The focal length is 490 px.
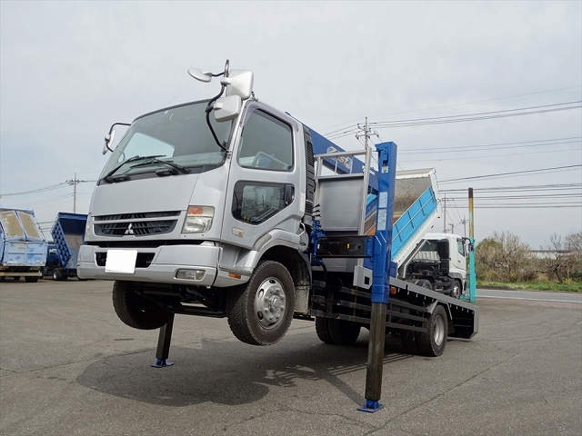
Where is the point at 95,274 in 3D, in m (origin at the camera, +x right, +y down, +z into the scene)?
(-1.82, 0.53, 4.62)

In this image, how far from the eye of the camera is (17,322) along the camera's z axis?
1090 centimetres

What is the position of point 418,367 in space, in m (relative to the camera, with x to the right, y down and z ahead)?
(1.84, 2.16, 7.14)

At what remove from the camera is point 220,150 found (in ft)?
14.4

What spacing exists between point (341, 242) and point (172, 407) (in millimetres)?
2431

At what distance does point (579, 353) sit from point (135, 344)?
299 inches

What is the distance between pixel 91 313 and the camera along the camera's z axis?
1271 cm

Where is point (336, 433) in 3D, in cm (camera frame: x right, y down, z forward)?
(40, 186, 427)

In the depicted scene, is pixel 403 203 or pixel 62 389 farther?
pixel 403 203

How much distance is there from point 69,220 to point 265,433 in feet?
76.8

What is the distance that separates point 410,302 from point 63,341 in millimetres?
5879

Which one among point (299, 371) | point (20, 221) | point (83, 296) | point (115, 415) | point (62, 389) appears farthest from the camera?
point (20, 221)

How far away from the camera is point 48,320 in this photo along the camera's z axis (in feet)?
37.0

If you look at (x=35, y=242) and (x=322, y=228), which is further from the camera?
(x=35, y=242)

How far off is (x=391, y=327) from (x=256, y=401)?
2.60m

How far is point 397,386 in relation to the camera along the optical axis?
600 centimetres

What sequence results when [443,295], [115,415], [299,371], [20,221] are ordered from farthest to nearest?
[20,221] > [443,295] > [299,371] > [115,415]

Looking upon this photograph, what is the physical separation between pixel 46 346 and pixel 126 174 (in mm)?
4801

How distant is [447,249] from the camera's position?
56.6 feet

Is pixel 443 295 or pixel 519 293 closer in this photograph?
pixel 443 295

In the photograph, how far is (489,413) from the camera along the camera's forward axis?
16.0 ft

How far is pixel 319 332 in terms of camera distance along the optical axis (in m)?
8.99

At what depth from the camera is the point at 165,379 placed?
6016 mm
